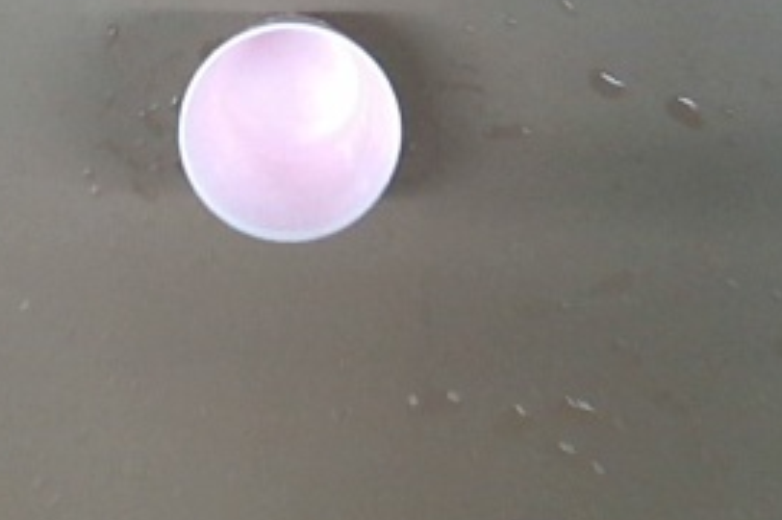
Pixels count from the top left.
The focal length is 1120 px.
1. Does a 0.2 metres opening suffice to grasp the pink cup at (287,134) across its width?
Yes.
